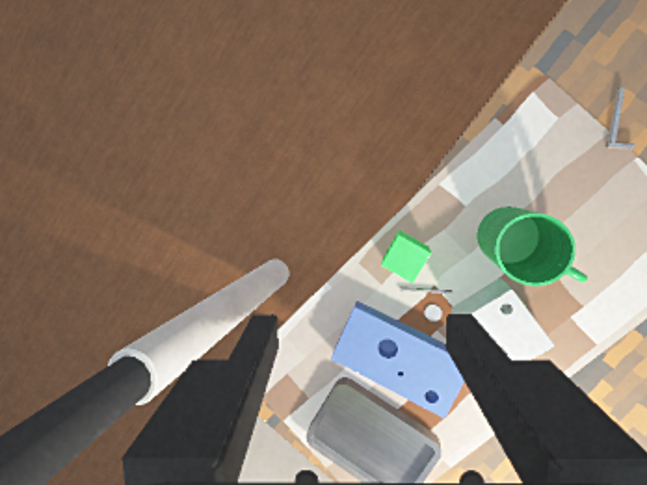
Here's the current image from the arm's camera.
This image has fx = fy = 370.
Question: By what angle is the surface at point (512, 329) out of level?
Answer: About 0°.

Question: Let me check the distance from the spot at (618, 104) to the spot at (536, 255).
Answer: About 19.5 cm.

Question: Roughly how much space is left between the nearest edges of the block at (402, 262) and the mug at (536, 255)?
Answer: About 6.0 cm.

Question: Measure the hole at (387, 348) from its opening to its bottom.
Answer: About 1.8 cm.

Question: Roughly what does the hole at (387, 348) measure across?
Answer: About 2.6 cm.

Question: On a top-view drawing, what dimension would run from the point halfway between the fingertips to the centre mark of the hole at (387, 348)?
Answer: About 15.1 cm.

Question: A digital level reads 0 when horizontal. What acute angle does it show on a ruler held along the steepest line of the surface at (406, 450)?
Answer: About 0°.

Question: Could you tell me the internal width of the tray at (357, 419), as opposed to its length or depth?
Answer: About 9.2 cm.

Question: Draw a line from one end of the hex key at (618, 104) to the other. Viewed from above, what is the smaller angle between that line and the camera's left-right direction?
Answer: About 84°.

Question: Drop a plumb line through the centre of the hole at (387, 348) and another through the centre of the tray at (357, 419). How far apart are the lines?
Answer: About 14.2 cm.

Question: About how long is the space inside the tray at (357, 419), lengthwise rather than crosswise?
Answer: About 14.5 cm.

